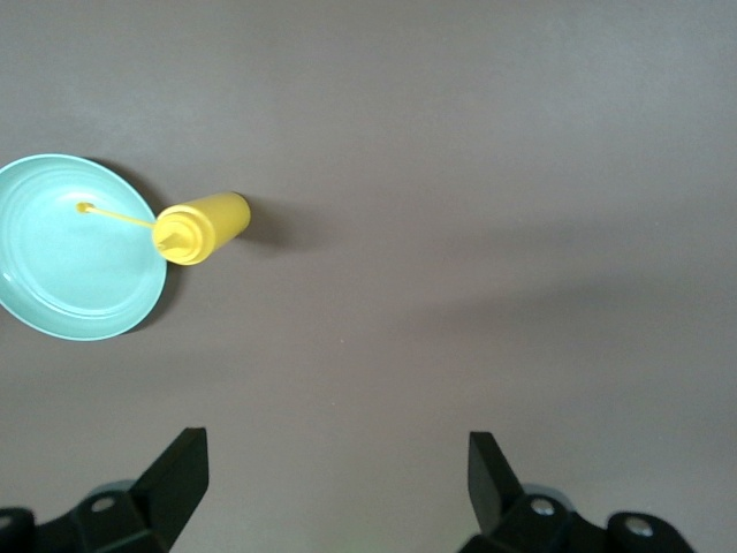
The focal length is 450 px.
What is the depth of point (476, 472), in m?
0.139
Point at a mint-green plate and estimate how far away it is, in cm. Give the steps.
Pixel: (83, 275)
Opposite edges: (82, 159), (82, 340)
Apparent size = 340 − 159 = 181 px
Actual size ≈ 19.5 cm
Distance = focal length × actual size / apparent size = 450 × 19.5 / 181 = 48.5 cm
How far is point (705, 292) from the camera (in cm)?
51.6
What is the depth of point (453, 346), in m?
0.526
